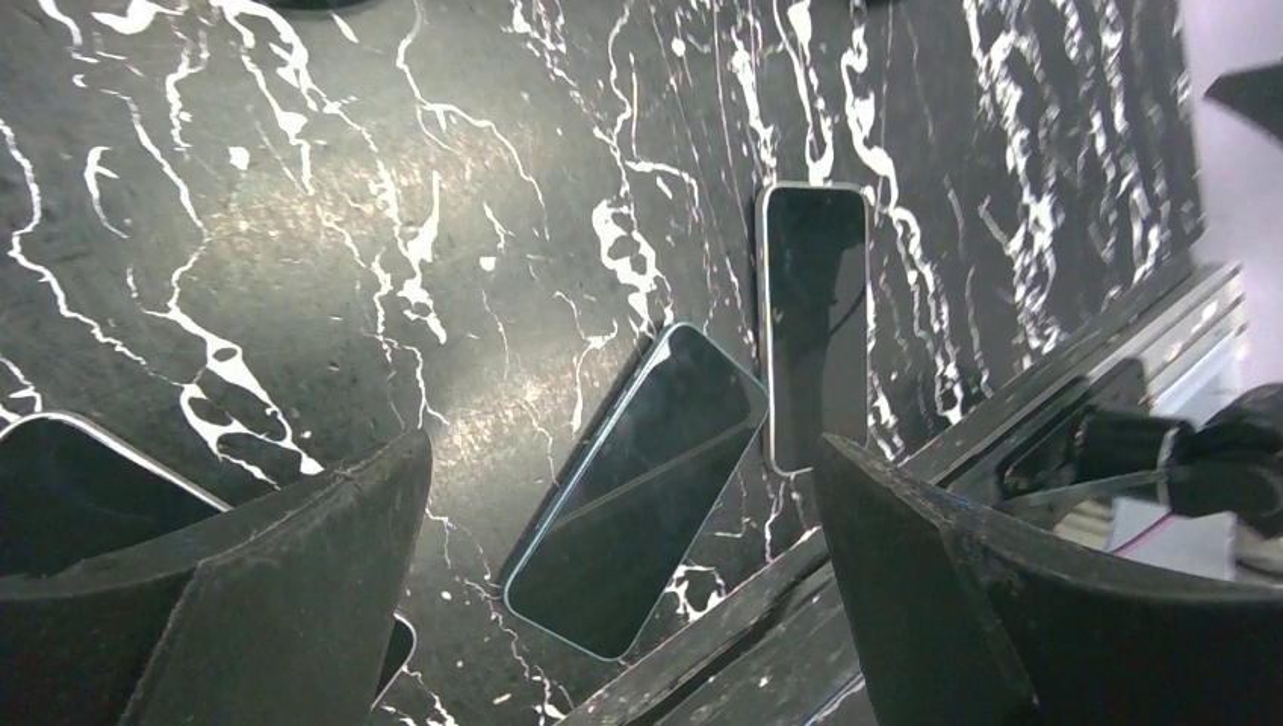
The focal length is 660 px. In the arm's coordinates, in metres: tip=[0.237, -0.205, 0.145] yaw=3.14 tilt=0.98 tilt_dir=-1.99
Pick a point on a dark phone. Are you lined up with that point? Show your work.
Dark phone: at (96, 499)
Spot straight below the gripper: (456, 408)
Gap right in the picture ~ -0.113 m
Gap up in the picture ~ -0.024 m
Picture right, in the arm's axes = (cos(yaw), sin(yaw)) = (cos(3.14), sin(3.14)) = (-1.000, 0.002)
Picture up, in the arm's axes = (-sin(yaw), cos(yaw)) = (-0.002, -1.000)
Move = gap right * picture right + gap up * picture up = -0.113 * (-1.000, 0.002) + (-0.024) * (-0.002, -1.000) = (0.113, 0.024) m
Target = tip + move = (0.237, -0.205) + (0.113, 0.024) = (0.350, -0.181) m
Distance to move = sqrt(0.113**2 + 0.024**2) = 0.116 m
Lined up (within 0.02 m)? 0.116 >= 0.02, so no
